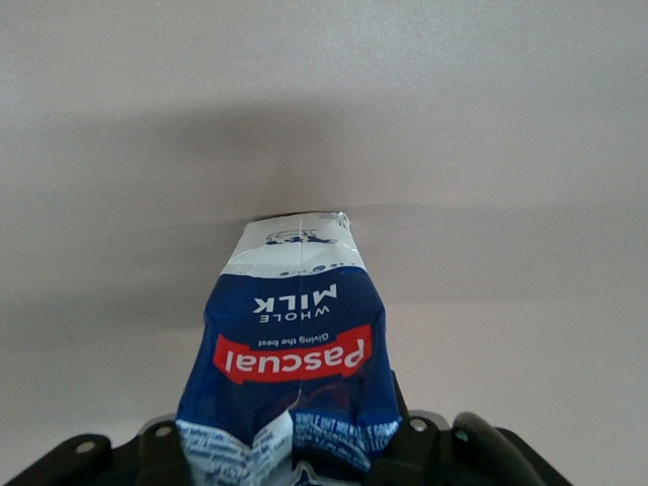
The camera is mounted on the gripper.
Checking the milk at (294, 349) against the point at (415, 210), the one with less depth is the milk at (294, 349).
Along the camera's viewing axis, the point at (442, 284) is 29.9 cm out.
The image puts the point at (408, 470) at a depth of 8.7 cm.
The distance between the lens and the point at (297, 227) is 22.7 cm.
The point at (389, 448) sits 9.9 cm from the camera.
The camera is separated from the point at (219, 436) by 10.2 cm.
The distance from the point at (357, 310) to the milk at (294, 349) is 3.0 cm.
